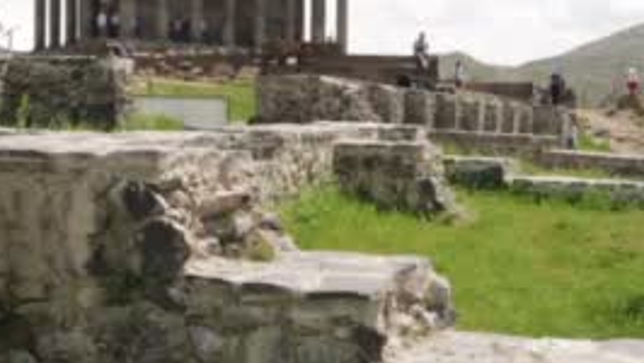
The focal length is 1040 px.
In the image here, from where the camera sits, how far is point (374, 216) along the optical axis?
11372mm

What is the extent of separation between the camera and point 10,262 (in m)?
5.23

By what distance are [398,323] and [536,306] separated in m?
4.30

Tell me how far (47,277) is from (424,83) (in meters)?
19.1

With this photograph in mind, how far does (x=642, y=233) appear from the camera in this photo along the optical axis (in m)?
11.2

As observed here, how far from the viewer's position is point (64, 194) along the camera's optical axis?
5.19 meters

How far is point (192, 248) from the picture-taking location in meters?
5.13

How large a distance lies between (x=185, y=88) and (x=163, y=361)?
2107 cm

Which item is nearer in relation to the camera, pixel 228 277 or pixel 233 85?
pixel 228 277

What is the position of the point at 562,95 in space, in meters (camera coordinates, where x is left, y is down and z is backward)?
(-6.68, -2.38, -28.60)

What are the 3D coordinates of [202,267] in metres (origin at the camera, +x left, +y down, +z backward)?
(0.58, 0.42, -5.09)

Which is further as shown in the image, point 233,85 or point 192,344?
point 233,85

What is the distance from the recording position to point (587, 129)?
29.3 m

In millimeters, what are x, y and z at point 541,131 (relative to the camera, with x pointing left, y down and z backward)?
(-5434, -1230, -25596)

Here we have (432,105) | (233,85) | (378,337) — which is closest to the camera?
(378,337)

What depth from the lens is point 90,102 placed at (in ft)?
49.1

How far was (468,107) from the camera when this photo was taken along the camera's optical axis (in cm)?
2189

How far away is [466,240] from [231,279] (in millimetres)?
6366

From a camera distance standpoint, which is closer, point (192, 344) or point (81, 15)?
point (192, 344)

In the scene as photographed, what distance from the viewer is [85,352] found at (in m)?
5.16

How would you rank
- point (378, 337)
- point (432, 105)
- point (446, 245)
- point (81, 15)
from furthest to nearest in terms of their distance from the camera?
point (81, 15)
point (432, 105)
point (446, 245)
point (378, 337)

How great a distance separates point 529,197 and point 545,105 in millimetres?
13636

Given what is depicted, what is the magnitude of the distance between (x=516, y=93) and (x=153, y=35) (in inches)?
752
